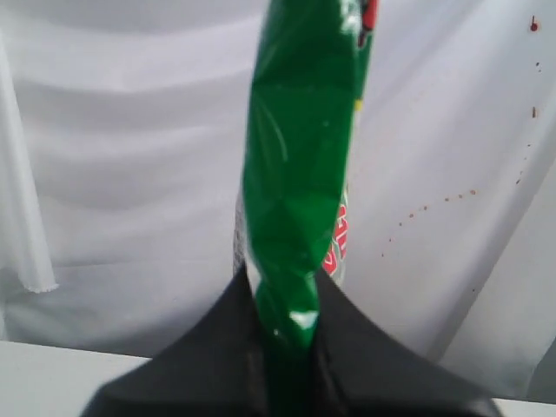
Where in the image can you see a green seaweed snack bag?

<300, 166>

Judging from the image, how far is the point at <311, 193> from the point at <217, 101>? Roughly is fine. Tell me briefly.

Straight line: 59 centimeters.

